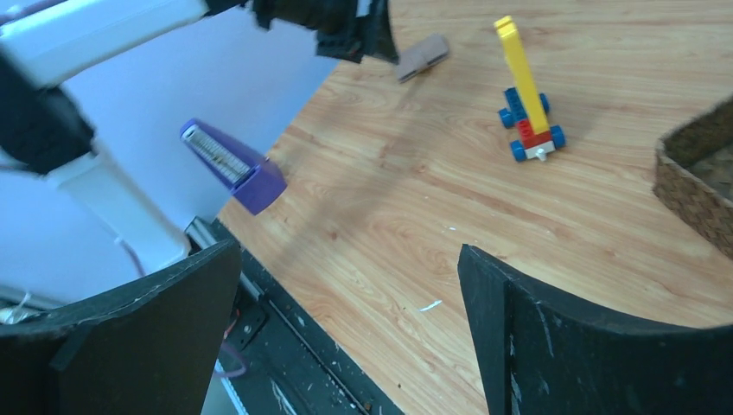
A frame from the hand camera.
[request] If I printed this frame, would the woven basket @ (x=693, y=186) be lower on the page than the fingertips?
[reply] no
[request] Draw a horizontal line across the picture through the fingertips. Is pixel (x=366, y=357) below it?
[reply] yes
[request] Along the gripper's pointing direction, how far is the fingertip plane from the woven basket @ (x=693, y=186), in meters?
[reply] 0.126 m
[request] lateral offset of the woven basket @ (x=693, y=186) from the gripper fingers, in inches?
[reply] right: 11.0 in
